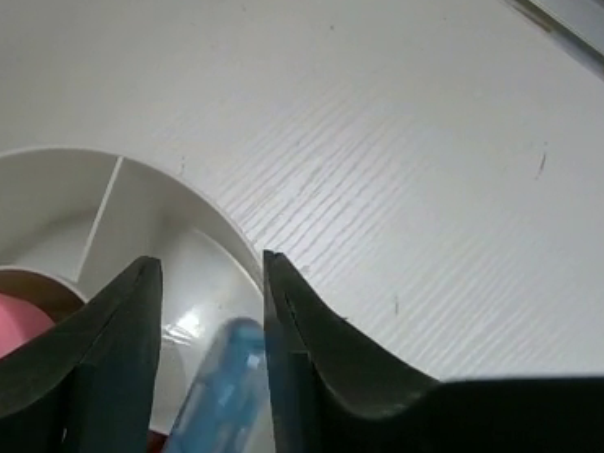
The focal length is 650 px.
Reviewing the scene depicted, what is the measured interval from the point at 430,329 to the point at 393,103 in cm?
10.5

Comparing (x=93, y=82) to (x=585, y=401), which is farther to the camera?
(x=93, y=82)

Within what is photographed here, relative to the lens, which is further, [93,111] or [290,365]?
[93,111]

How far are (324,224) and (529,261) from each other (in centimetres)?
8.9

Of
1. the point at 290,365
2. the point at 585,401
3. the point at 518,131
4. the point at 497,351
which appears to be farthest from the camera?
the point at 518,131

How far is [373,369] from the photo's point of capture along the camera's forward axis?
84 millimetres

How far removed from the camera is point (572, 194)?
0.968 feet

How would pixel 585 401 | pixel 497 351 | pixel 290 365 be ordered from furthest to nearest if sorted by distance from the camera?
pixel 497 351
pixel 290 365
pixel 585 401

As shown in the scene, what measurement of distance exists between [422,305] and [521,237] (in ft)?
0.174

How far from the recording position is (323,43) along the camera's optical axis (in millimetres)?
313

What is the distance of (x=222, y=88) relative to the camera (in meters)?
0.307

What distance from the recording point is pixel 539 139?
301 mm

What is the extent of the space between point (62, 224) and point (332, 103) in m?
0.137

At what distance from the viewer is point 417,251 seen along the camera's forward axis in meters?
0.288

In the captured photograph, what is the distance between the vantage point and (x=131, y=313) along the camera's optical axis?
106mm

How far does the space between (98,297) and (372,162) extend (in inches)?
7.99

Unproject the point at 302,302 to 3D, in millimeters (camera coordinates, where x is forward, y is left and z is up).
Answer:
(111, 0, -13)

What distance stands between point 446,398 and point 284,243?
25.5cm

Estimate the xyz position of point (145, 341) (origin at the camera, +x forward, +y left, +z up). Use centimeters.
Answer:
(12.2, 3.0, -2.2)

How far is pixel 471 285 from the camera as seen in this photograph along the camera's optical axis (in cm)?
28.5

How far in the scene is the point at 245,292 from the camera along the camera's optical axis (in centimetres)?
27.6

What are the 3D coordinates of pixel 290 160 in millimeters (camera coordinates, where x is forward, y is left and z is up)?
(298, 6, 31)
